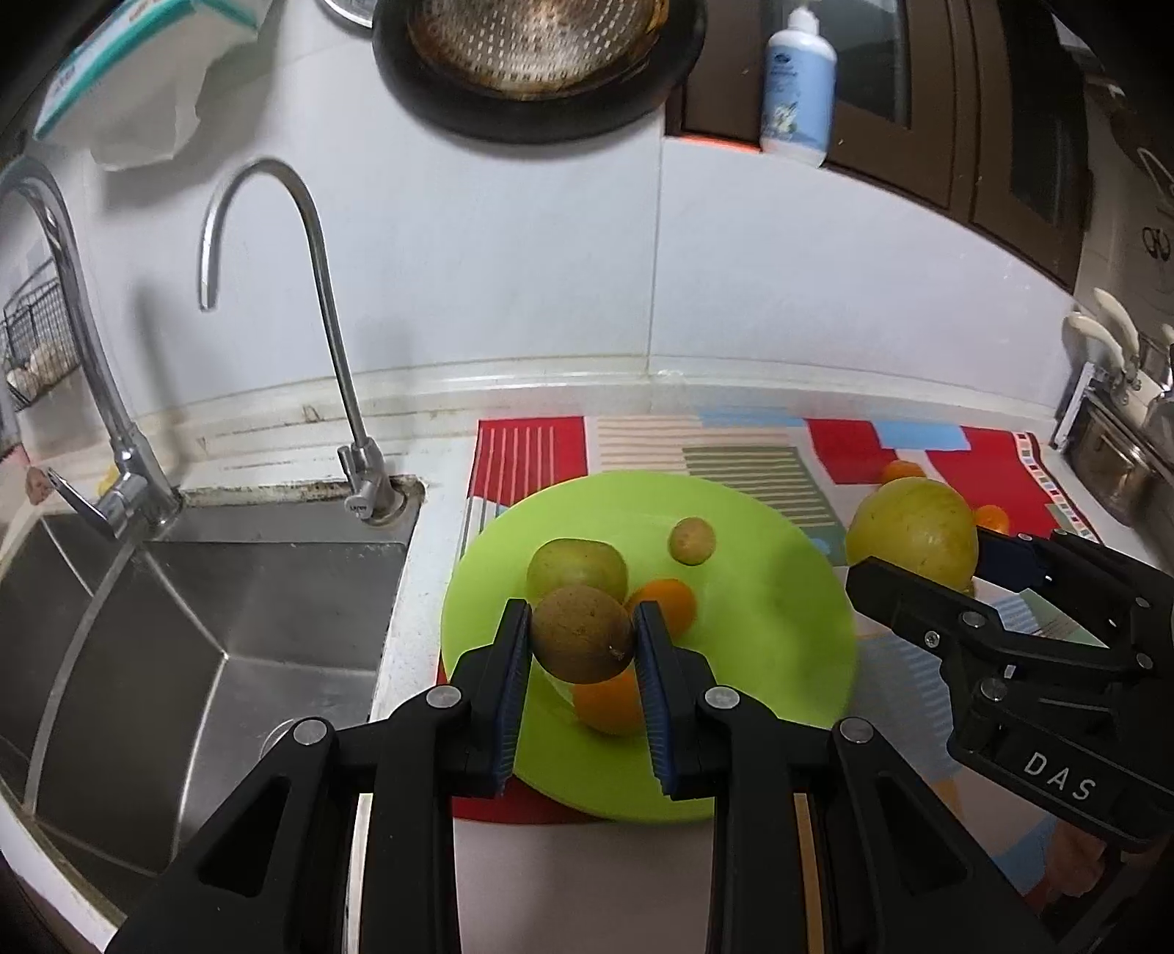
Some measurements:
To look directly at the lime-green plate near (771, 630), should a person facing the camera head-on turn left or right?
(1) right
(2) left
2
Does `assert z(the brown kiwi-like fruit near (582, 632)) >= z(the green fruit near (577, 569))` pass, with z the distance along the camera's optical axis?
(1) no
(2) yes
1
